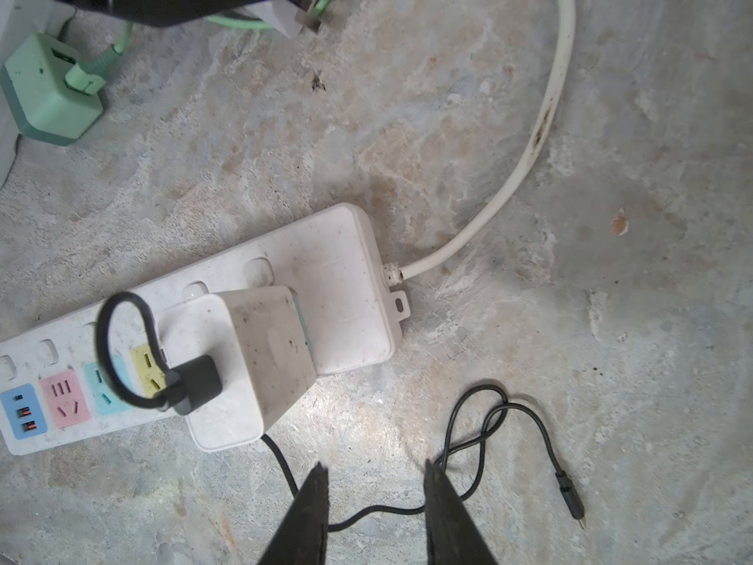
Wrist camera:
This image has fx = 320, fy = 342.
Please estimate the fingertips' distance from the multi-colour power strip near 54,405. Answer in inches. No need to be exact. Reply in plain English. Measured from the fingertips, the multi-colour power strip near 54,405 is 10 inches away.
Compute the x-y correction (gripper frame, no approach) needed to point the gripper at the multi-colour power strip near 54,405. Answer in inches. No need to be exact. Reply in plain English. Aligning the claw with the multi-colour power strip near 54,405 in the tool frame takes 9 inches to the left and 3 inches down.
